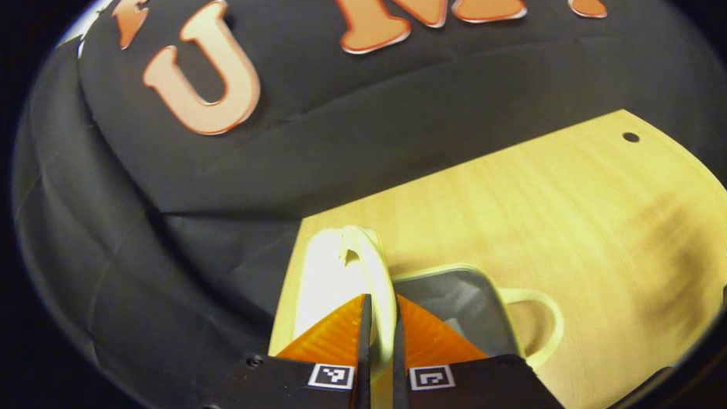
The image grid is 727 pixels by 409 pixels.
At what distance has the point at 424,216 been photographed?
1.586ft

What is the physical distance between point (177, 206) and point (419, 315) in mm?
842

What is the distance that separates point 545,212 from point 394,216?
311 mm

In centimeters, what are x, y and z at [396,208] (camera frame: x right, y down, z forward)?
(7.4, 1.1, 55.4)

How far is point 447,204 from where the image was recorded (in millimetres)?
472

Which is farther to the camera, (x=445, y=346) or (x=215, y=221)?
(x=215, y=221)

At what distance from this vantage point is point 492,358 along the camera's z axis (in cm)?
6.8

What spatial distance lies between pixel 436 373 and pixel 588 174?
1.544 feet

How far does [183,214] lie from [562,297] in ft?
3.220

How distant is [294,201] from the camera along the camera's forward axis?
25.52 inches

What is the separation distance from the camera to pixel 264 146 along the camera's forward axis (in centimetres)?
50.6

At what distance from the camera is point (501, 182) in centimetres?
43.0

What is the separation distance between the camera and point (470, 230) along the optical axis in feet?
1.291

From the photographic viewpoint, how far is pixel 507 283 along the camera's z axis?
28.8 cm

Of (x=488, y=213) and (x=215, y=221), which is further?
(x=215, y=221)

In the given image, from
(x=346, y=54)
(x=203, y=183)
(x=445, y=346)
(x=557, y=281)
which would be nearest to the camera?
(x=445, y=346)

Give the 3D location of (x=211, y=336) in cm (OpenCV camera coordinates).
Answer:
(-53.1, 51.9, 62.2)

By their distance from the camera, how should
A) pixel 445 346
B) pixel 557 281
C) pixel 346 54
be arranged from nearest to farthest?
pixel 445 346, pixel 557 281, pixel 346 54

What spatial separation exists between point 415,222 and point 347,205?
0.792 ft

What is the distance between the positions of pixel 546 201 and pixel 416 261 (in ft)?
0.845

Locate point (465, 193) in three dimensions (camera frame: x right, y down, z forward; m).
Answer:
(0.202, -0.024, 0.467)

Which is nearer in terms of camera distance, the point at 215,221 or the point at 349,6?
the point at 349,6

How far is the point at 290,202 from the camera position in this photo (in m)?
0.651
